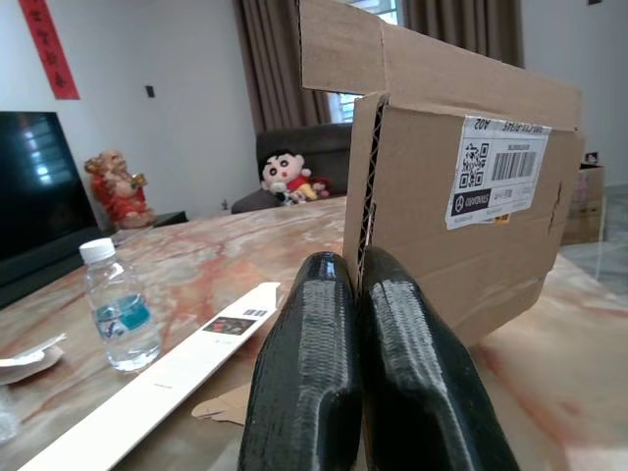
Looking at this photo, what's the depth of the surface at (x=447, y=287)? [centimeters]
20.6 centimeters.
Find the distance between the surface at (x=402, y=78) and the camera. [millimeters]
130 millimeters.
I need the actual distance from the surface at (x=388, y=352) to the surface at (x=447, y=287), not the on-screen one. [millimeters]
157 millimeters.
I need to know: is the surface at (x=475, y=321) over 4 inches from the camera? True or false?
True.
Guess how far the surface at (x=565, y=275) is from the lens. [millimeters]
425 millimeters.
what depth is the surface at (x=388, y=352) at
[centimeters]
6.0 centimeters.
